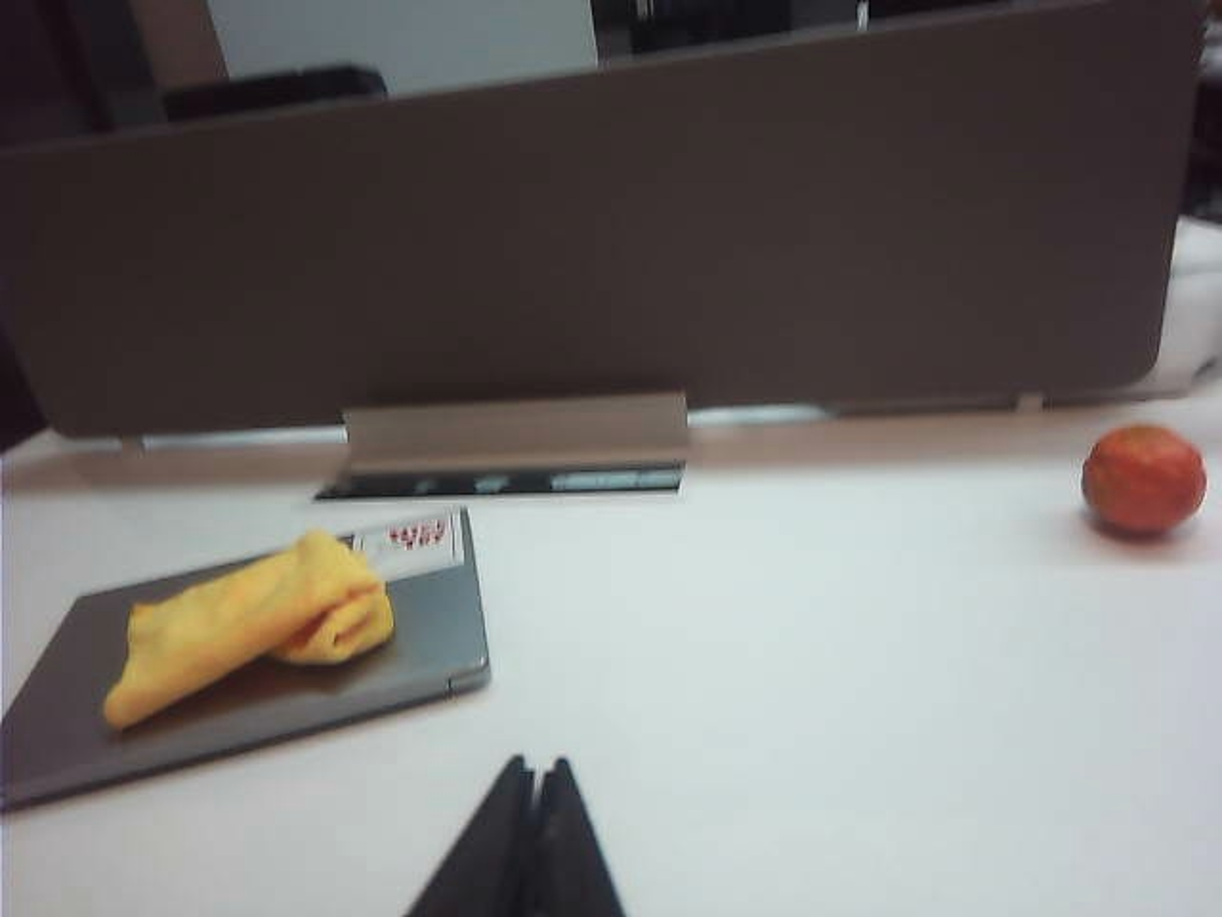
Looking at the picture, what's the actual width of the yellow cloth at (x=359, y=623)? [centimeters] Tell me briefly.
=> Close to 3.2 centimeters.
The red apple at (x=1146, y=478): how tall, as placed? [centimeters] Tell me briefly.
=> It's 7.3 centimeters tall.
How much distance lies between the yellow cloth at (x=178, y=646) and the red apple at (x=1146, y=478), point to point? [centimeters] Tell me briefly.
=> It's about 66.7 centimeters.
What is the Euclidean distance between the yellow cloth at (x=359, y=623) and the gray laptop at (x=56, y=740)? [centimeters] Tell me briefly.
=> 20.3 centimeters
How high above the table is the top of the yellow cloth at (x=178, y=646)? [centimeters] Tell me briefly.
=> Its top is 7.5 centimeters up.
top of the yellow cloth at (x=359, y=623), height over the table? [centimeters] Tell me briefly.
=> It reaches 6.2 centimeters.
